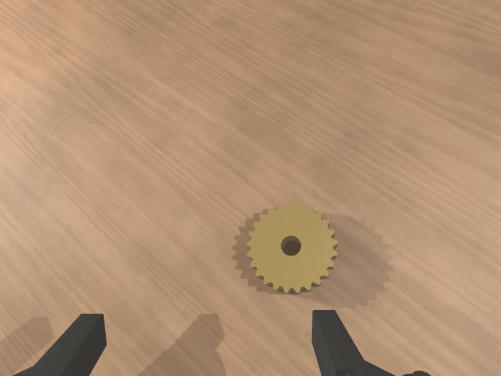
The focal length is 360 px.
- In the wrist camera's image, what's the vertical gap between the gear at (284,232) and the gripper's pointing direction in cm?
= up: 0.7
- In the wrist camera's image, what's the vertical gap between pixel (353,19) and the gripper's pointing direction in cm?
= up: 13.2
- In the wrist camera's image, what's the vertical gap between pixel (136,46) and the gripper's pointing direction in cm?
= up: 11.8
